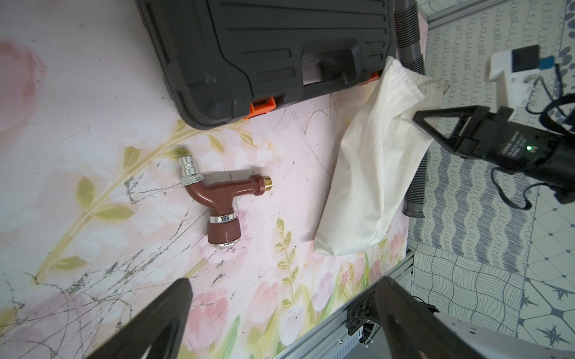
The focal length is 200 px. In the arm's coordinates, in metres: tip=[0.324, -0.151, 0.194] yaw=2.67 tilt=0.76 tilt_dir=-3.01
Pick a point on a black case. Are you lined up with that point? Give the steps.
Black case: at (232, 48)
Where the gripper would land if lowered straight down: (189, 212)
Error right in the picture ≈ 0.019 m
Error up in the picture ≈ 0.145 m
Picture right, in the arm's axes = (cos(yaw), sin(yaw)) = (cos(2.67), sin(2.67)) = (-0.891, 0.454)
Picture up, in the arm's axes = (-sin(yaw), cos(yaw)) = (-0.454, -0.891)
Move = error right × picture right + error up × picture up = 0.019 × (-0.891, 0.454) + 0.145 × (-0.454, -0.891) = (-0.083, -0.121) m
Target = tip + move = (0.324, -0.151) + (-0.083, -0.121) = (0.241, -0.272) m
Distance to move = √((-0.083)² + (-0.121)²) = 0.147 m
Lined up (within 0.02 m)? 0.147 ≥ 0.02, so no
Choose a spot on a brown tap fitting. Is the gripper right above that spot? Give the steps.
Brown tap fitting: at (216, 195)
Where the gripper would land if lowered straight down: (189, 212)
Error right in the picture ≈ 0.025 m
Error up in the picture ≈ 0.019 m
Picture right, in the arm's axes = (cos(yaw), sin(yaw)) = (cos(2.67), sin(2.67)) = (-0.891, 0.454)
Picture up, in the arm's axes = (-sin(yaw), cos(yaw)) = (-0.454, -0.891)
Move = error right × picture right + error up × picture up = 0.025 × (-0.891, 0.454) + 0.019 × (-0.454, -0.891) = (-0.031, -0.006) m
Target = tip + move = (0.324, -0.151) + (-0.031, -0.006) = (0.293, -0.157) m
Distance to move = √((-0.031)² + (-0.006)²) = 0.032 m
Lined up (within 0.02 m)? 0.032 ≥ 0.02, so no
